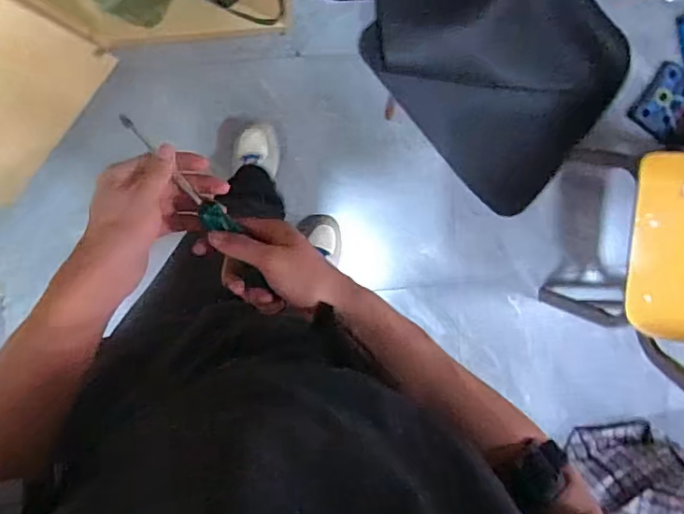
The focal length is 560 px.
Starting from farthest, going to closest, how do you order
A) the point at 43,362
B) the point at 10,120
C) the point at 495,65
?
the point at 495,65, the point at 10,120, the point at 43,362

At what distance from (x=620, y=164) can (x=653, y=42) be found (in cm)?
32.2

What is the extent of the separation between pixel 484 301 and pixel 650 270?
473 mm

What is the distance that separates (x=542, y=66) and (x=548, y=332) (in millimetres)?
655

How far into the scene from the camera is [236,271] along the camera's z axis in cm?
47.9

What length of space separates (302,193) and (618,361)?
94.4 cm

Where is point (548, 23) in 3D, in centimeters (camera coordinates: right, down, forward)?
(48.1, -54.4, 129.7)

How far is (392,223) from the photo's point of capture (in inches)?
54.64

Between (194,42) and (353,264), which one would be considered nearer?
(194,42)

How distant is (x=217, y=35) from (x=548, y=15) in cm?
76.3

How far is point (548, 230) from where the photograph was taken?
1.364 meters

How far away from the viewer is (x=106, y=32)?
1.201 m

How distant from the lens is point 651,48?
4.396 feet

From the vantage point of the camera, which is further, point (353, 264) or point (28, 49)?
point (353, 264)

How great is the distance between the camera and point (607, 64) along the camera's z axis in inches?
50.16

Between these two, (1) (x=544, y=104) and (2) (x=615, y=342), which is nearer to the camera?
(1) (x=544, y=104)

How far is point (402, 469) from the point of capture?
1.005 feet

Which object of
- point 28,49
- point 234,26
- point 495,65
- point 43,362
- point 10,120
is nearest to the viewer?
point 43,362

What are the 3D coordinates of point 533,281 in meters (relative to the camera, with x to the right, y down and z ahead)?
(0.477, 0.062, 1.399)

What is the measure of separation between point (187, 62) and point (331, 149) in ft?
1.267

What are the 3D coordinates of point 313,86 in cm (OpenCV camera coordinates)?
(-6.8, -40.3, 131.4)

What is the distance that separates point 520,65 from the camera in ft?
4.411

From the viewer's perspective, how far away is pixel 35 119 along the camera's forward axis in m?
1.053
